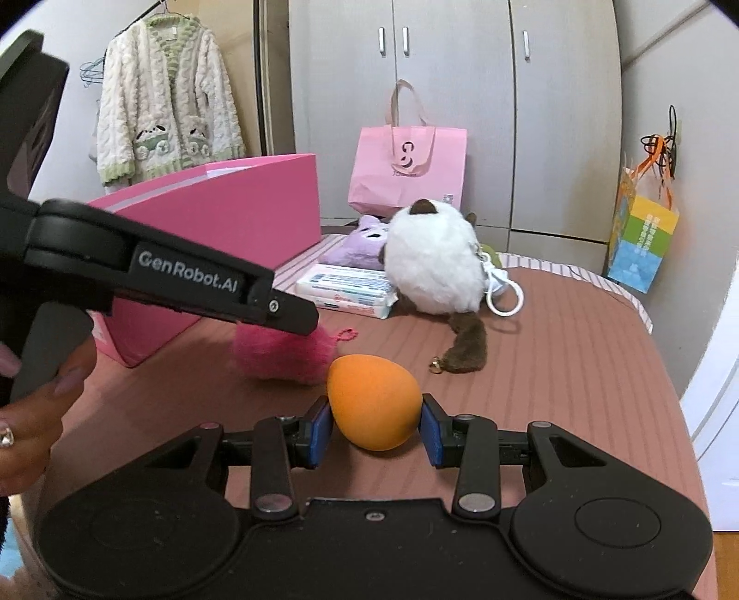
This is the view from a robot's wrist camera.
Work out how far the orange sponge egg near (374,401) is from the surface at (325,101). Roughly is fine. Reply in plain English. roughly 108 cm
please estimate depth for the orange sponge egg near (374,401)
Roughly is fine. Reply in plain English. Its depth is about 12 cm.
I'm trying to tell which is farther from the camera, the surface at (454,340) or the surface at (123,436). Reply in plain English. The surface at (454,340) is deeper.
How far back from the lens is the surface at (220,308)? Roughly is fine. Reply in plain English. The camera is 11 cm from the surface at (220,308).
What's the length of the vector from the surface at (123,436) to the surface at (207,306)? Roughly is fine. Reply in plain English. Close to 12 cm.
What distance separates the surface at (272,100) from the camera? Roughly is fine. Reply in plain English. 104 cm from the camera.
